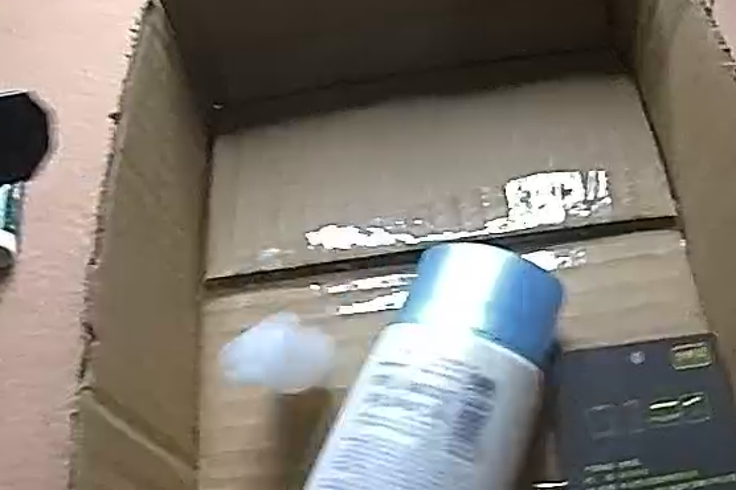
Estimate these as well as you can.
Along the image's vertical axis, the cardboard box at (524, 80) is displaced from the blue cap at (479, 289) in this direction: up.
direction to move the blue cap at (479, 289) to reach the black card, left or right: right
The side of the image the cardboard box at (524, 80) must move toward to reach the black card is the right.
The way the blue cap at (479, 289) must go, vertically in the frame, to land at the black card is down.
